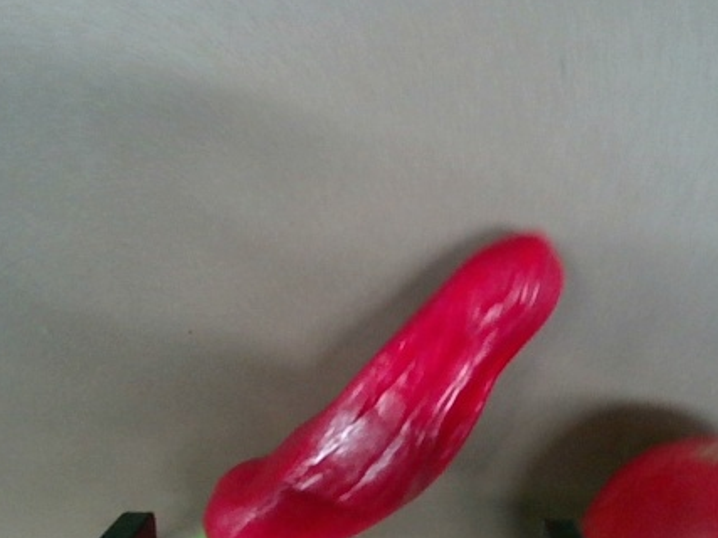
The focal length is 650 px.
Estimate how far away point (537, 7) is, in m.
0.177
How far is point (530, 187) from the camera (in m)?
0.191
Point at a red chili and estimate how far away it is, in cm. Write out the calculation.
Location: (395, 404)
Opposite edges: (342, 392), (426, 487)
Apparent size = √((426 - 342)² + (487 - 392)²) = 127 px
Actual size ≈ 3.7 cm
Distance = focal length × actual size / apparent size = 650 × 3.7 / 127 = 18.9 cm
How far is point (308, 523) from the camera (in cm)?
18.4
